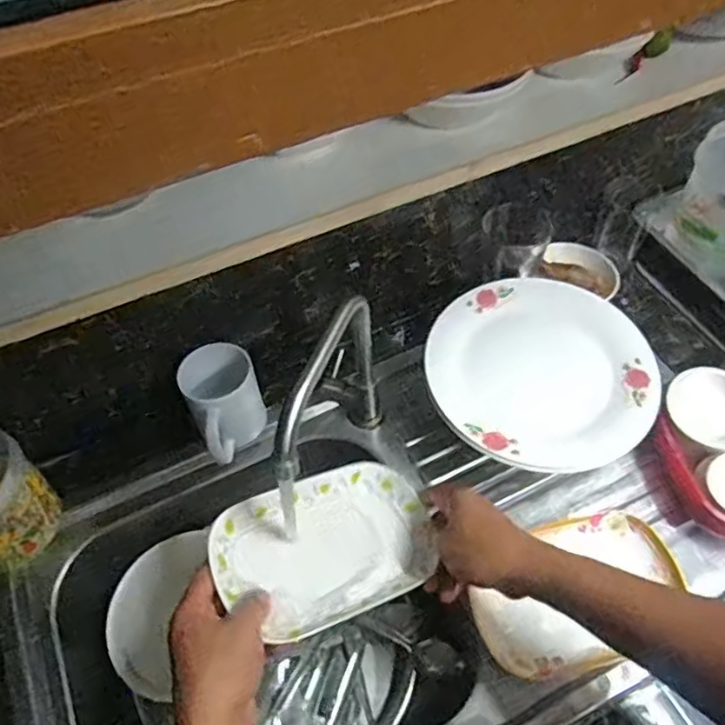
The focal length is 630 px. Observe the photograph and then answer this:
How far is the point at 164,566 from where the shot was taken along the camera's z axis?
2.339ft

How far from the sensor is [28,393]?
0.66 metres

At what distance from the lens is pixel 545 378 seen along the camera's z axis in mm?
692

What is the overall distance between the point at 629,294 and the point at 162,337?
617 millimetres

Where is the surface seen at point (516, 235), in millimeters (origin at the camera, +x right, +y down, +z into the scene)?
(193, -160, 793)

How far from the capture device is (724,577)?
64.3 cm

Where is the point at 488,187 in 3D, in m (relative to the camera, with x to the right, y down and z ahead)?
(0.148, -0.205, 0.739)

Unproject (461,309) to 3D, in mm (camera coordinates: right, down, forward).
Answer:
(115, -62, 740)

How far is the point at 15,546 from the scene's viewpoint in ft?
2.06

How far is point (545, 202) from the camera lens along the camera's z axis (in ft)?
2.64

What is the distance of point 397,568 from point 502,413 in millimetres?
194

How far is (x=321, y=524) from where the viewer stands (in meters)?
0.61

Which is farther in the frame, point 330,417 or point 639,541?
point 330,417

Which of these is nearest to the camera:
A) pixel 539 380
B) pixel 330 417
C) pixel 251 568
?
pixel 251 568

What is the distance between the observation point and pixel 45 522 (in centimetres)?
65.6

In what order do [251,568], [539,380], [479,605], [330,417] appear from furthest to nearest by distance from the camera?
[330,417] → [539,380] → [479,605] → [251,568]

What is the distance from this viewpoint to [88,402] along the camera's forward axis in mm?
688

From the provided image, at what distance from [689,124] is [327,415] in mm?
585

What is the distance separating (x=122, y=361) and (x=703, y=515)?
0.65 metres

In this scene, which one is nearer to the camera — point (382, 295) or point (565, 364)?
point (565, 364)

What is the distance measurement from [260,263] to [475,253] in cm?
27.6

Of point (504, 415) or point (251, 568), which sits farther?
point (504, 415)

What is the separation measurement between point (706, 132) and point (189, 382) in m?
0.70
